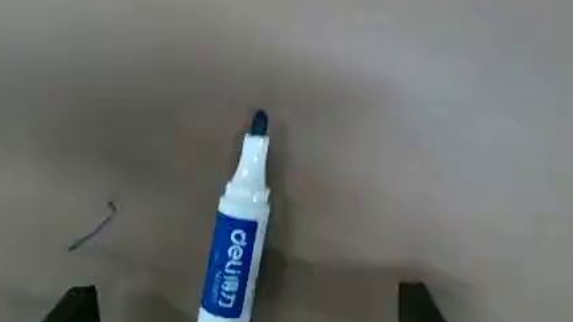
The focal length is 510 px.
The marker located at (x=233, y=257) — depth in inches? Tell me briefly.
Approximately 5.6 inches.

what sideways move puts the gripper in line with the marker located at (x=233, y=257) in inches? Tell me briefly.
My estimate is 0.2 inches to the left.

